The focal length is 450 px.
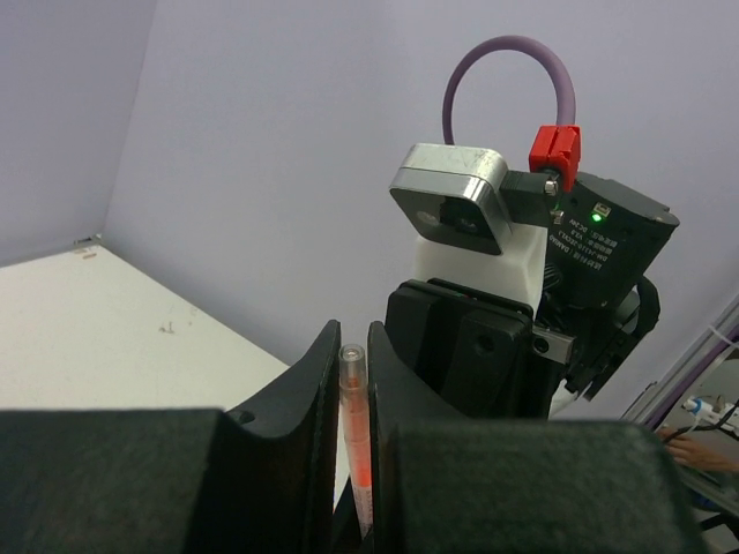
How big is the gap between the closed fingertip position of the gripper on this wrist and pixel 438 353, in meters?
0.05

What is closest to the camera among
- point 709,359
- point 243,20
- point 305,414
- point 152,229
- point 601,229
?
point 305,414

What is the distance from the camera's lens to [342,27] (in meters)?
0.69

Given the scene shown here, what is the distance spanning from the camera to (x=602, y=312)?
9.86 inches

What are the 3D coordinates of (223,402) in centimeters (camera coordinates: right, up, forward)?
(-23.5, -18.6, 68.7)

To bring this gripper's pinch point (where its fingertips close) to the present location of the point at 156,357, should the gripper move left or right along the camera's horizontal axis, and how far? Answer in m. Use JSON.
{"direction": "left", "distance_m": 0.338}

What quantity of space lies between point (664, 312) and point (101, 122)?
3.202 feet

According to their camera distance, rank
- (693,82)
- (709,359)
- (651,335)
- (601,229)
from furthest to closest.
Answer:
1. (651,335)
2. (709,359)
3. (693,82)
4. (601,229)

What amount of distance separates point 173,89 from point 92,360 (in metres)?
0.49

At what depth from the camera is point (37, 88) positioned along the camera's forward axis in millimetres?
650

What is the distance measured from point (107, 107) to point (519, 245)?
851 millimetres

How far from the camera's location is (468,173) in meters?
0.16

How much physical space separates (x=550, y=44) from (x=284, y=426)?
69.4 centimetres

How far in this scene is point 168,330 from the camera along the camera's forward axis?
0.76 m

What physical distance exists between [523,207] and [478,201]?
0.064ft

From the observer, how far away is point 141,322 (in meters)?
0.75

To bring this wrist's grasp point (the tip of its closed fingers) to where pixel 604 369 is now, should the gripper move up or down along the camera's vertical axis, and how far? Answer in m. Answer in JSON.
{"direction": "down", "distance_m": 0.033}

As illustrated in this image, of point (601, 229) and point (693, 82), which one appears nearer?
point (601, 229)

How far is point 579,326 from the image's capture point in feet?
0.80

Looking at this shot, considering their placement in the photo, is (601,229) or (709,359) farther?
(709,359)

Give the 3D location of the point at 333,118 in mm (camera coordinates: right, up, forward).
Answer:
(-71, 264, 732)

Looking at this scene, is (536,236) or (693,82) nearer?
(536,236)

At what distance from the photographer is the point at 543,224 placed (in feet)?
0.54

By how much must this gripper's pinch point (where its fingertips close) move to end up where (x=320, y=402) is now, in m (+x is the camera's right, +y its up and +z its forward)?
(-0.003, 0.000, -0.059)

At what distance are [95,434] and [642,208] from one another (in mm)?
233

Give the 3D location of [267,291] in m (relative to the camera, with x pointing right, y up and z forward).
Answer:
(-0.207, -0.021, 0.854)

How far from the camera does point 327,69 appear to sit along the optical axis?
714 mm
